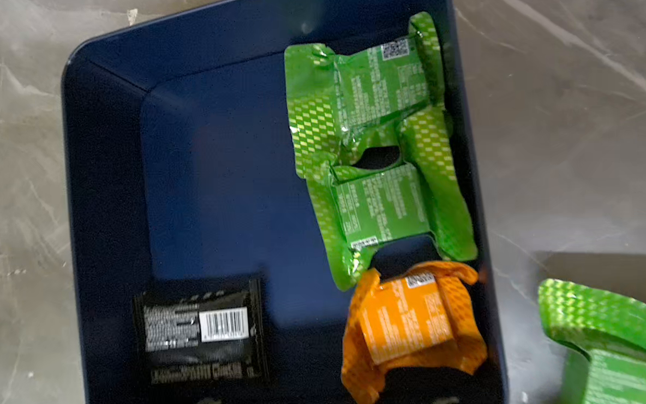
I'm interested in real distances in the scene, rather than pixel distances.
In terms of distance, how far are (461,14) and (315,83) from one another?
0.285 feet

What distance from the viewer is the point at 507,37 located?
0.654 ft

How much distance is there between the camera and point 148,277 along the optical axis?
0.720ft

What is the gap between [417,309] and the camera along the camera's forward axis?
178mm

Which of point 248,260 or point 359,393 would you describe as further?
point 248,260

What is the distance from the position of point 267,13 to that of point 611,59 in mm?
174

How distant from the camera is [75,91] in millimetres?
187

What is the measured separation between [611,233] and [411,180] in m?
0.102

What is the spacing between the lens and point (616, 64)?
0.190 metres

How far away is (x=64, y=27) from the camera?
24.9 centimetres

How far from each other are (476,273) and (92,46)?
21.4 cm

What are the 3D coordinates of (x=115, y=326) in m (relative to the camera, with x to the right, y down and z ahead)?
(-0.109, 0.061, 0.188)

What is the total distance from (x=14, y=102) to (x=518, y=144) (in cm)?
32.5

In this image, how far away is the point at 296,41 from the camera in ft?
0.689

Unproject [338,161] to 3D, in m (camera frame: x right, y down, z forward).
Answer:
(0.008, -0.020, 0.198)

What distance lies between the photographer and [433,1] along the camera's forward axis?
0.568 feet

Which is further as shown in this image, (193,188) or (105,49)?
(193,188)

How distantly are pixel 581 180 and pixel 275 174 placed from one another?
160 millimetres

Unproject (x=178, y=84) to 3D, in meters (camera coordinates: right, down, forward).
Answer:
(-0.091, -0.069, 0.230)

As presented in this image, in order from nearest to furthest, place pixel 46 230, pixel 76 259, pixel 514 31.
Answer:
pixel 76 259 < pixel 514 31 < pixel 46 230

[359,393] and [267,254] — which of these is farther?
[267,254]

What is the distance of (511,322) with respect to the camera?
19.0 cm

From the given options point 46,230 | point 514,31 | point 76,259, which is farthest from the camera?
point 46,230
